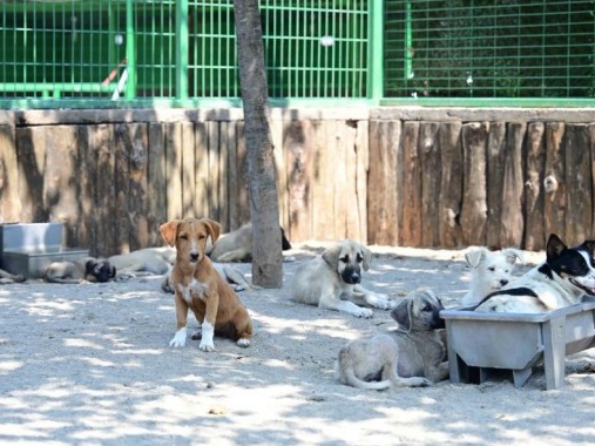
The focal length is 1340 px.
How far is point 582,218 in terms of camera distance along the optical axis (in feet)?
46.6

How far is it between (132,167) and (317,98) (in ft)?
9.73

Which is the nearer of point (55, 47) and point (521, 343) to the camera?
point (521, 343)

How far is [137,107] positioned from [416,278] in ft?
12.2

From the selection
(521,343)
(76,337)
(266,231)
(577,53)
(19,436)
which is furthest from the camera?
(577,53)

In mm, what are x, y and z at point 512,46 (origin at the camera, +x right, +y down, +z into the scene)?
(2465, -2027, 15391)

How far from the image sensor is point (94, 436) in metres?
6.74

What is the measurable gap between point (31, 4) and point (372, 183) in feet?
15.6

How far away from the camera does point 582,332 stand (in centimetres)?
826

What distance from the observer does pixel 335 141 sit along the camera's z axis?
16.0 metres

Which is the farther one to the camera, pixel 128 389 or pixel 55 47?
pixel 55 47

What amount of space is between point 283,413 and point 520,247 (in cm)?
787

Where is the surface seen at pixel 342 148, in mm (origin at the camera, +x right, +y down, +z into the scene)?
(534, -892, 16007)

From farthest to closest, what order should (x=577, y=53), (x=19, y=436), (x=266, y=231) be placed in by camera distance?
(x=577, y=53) > (x=266, y=231) > (x=19, y=436)

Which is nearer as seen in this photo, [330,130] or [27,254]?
[27,254]

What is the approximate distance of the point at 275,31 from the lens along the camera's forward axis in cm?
1574

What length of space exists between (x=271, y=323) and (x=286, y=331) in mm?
356

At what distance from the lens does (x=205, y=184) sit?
14.9m

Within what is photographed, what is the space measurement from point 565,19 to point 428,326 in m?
7.48

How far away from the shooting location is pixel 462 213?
1520 cm

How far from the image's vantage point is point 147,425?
6.99m

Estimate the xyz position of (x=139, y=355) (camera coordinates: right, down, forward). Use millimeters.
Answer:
(-1060, 883, 8917)

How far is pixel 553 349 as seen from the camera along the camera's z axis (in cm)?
781
